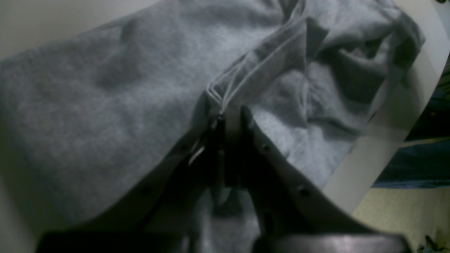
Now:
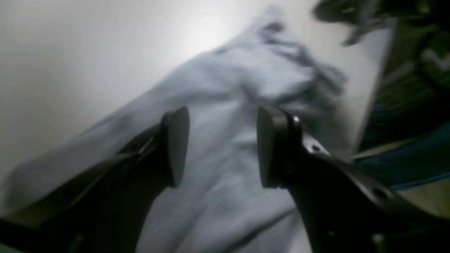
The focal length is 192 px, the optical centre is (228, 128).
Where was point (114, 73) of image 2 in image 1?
out of view
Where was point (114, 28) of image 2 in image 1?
out of view
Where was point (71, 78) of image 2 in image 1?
out of view
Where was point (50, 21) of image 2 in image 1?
out of view
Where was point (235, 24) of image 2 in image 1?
out of view
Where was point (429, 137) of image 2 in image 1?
out of view
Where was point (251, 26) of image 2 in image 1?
out of view
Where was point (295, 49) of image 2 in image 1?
out of view
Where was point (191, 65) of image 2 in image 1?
out of view
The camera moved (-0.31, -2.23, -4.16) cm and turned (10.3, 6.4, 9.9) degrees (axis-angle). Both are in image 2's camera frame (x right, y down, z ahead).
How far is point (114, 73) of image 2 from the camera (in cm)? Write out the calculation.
Match in image 1: out of view, so can't triangulate
Estimated depth ≈ 19.7 cm
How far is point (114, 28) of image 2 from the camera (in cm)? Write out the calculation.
Match in image 1: out of view, so can't triangulate
Estimated depth ≈ 22.1 cm
